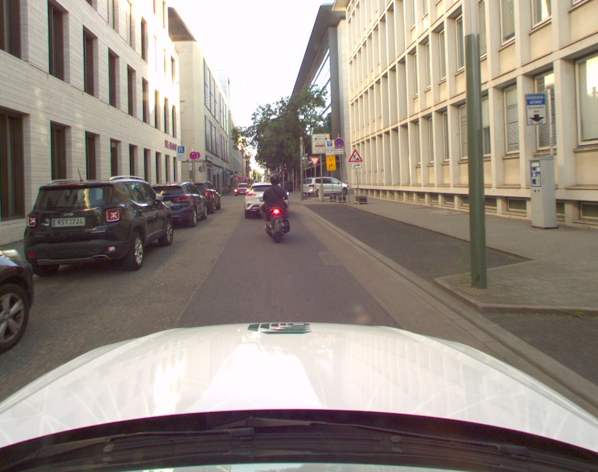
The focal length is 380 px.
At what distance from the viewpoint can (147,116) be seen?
21.7m

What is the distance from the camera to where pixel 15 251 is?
387cm

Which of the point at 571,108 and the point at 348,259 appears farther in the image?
the point at 571,108

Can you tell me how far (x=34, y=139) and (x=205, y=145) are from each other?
110ft

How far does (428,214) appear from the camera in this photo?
543 inches

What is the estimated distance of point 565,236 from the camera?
8.22 m

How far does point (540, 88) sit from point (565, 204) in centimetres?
313

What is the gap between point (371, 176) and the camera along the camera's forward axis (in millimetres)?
24648

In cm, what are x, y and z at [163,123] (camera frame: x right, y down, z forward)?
(-941, -762, 2480)

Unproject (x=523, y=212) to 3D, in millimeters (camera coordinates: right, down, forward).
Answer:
(6255, -716, 11112)

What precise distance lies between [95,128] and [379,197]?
1623 centimetres

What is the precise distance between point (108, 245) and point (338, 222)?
8789 millimetres

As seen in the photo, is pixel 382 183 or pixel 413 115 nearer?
pixel 413 115

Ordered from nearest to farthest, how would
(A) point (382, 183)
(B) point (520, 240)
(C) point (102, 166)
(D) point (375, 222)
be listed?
(B) point (520, 240) → (D) point (375, 222) → (C) point (102, 166) → (A) point (382, 183)

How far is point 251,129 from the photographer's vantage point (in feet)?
146

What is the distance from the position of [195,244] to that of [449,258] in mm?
5636

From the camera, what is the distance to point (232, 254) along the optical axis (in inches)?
315

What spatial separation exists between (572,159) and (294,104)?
120 feet

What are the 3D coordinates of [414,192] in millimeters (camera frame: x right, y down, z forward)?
(5424, -2087, 18337)

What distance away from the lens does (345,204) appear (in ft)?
68.1

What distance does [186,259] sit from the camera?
7556 mm

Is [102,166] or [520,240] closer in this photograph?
[520,240]

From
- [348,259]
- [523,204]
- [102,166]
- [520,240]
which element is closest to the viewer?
[348,259]
